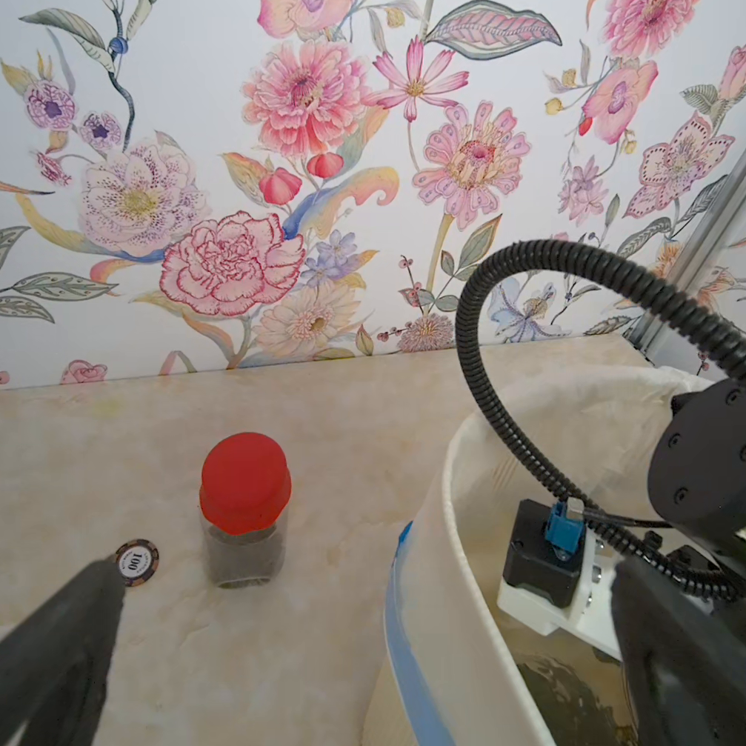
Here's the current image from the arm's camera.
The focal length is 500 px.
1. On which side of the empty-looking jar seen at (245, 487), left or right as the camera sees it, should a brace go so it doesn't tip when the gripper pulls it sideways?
right
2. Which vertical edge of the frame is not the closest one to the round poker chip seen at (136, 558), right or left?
right
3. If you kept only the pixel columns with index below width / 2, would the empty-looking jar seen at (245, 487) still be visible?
yes
